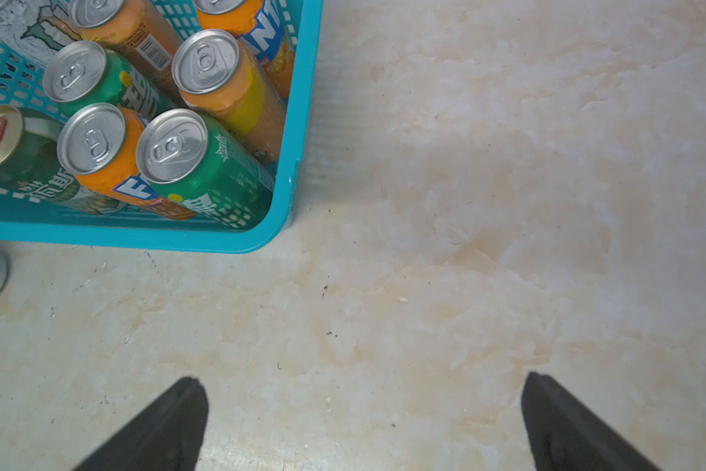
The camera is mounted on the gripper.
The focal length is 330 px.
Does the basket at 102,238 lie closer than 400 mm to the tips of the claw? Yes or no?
yes
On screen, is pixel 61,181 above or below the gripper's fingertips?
above
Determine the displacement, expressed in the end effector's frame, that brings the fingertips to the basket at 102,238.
left 188 mm, down 46 mm, forward 133 mm
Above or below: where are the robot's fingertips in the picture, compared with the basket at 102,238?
below
